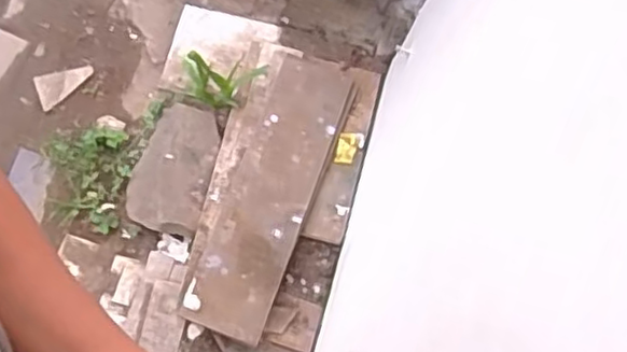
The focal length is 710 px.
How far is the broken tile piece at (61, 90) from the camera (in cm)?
157.3
